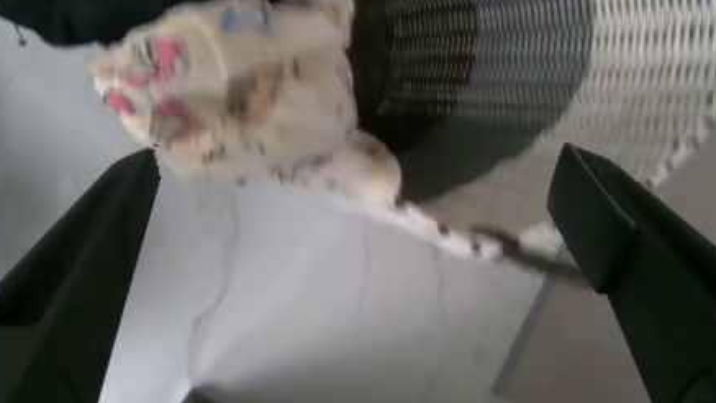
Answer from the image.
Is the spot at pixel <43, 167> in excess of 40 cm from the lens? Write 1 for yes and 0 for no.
1
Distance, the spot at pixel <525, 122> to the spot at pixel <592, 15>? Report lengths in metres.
About 0.134 m, straight-line.
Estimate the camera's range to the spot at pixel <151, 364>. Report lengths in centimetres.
69.7 cm, roughly.
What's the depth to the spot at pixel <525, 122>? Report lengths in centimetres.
59.5 cm, roughly.
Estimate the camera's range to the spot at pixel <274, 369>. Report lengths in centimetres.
That's 79.8 cm.
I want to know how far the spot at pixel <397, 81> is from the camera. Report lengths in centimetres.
It's roughly 74.7 cm from the lens.
